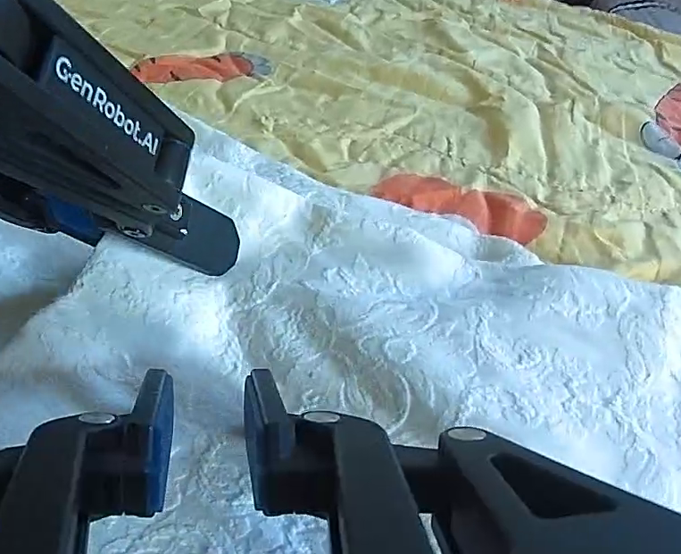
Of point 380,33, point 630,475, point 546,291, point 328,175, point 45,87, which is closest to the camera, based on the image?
point 45,87

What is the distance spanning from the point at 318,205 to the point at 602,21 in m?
0.58

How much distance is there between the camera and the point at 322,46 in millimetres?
446

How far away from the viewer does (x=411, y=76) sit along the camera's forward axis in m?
0.41

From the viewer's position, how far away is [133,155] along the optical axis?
0.12 metres

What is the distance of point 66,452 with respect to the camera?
0.08 meters

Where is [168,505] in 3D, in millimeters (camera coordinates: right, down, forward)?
(-38, 54, 146)

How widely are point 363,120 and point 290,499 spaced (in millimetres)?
285

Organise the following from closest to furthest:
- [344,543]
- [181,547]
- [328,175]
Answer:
1. [344,543]
2. [181,547]
3. [328,175]

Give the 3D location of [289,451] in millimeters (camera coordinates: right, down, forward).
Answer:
(-7, 26, 97)

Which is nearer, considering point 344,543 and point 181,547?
point 344,543

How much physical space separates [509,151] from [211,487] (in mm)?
247

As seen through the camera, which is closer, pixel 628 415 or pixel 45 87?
pixel 45 87

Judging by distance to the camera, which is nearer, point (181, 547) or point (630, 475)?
point (181, 547)

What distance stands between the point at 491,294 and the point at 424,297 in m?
0.02

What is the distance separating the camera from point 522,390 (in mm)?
182

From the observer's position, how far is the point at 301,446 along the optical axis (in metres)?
0.10

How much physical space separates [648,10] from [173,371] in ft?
3.45

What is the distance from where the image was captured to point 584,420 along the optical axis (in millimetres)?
176

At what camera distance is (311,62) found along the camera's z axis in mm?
414

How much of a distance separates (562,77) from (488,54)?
0.193 ft

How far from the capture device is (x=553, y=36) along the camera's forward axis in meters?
0.56

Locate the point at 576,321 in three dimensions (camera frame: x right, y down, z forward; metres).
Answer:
(0.073, 0.014, 0.196)
